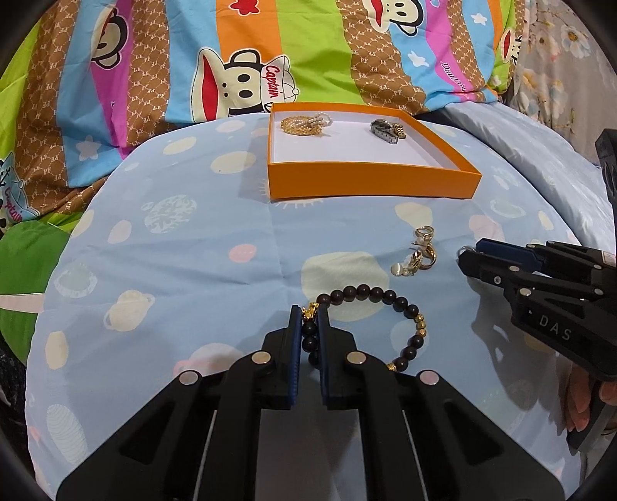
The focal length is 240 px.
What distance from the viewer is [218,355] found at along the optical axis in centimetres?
11.3

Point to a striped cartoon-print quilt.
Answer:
[192,58]

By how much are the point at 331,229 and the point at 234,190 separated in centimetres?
9.8

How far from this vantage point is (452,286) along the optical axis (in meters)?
0.141

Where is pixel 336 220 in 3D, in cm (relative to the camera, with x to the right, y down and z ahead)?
(2.2, -2.3, 17.9)

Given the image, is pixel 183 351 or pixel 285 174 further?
pixel 285 174

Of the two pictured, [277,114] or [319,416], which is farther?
[277,114]

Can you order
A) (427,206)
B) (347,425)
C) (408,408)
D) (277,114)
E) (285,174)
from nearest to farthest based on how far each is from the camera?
1. (408,408)
2. (347,425)
3. (285,174)
4. (427,206)
5. (277,114)

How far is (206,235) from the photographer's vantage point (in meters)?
0.168

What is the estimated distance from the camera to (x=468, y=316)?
12.5 centimetres

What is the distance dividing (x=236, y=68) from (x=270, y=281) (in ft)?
1.418

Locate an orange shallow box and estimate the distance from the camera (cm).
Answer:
(370, 180), 18.4 cm

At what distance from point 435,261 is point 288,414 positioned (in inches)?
5.43

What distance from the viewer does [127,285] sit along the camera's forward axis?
0.448 ft

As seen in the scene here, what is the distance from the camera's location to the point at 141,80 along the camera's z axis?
1.064 ft

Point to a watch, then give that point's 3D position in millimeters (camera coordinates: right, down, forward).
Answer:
(387, 130), at (111, -167, 289)

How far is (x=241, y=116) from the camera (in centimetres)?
33.8

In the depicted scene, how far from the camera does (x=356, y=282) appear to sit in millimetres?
144

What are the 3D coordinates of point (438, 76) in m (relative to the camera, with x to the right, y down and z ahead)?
(0.347, -0.463, 0.433)

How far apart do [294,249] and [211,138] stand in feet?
0.772

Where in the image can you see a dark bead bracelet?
[385,296]
